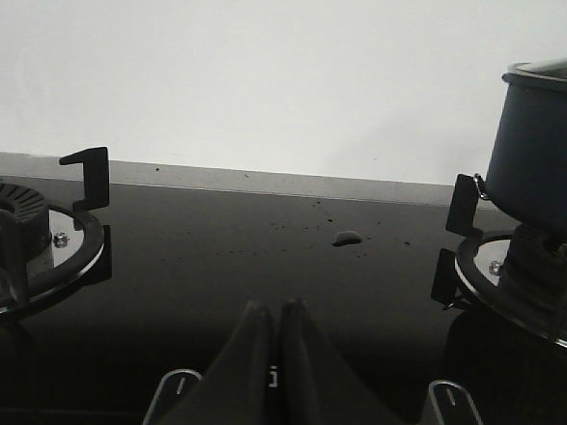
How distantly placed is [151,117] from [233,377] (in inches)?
20.03

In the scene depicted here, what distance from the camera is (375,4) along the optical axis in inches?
20.19

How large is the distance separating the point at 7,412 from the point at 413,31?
1.647 ft

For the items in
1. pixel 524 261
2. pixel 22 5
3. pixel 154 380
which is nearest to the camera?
pixel 154 380

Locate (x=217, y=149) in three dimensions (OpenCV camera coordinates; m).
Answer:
(-0.078, -0.075, 0.564)

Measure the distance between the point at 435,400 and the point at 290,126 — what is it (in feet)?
1.38

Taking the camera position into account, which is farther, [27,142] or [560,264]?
[27,142]

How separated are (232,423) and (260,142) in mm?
513

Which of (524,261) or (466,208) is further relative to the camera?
(466,208)

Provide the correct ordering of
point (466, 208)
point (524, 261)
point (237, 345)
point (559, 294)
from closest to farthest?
point (237, 345)
point (559, 294)
point (524, 261)
point (466, 208)

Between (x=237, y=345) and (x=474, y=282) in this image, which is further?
(x=474, y=282)

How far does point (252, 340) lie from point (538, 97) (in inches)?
10.11

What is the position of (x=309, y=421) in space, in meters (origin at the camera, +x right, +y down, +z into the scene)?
(0.004, 0.028, 0.066)

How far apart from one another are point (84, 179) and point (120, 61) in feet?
0.66

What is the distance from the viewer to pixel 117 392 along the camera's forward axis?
0.731 feet

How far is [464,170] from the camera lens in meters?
0.59

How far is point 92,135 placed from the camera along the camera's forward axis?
550 mm

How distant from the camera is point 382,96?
1.808 ft

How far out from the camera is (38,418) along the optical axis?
20.5cm

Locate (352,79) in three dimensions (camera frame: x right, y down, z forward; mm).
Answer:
(78, -152, 542)

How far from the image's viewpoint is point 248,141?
1.847ft

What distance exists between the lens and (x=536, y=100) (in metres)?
0.28

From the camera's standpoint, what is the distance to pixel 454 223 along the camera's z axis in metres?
0.40
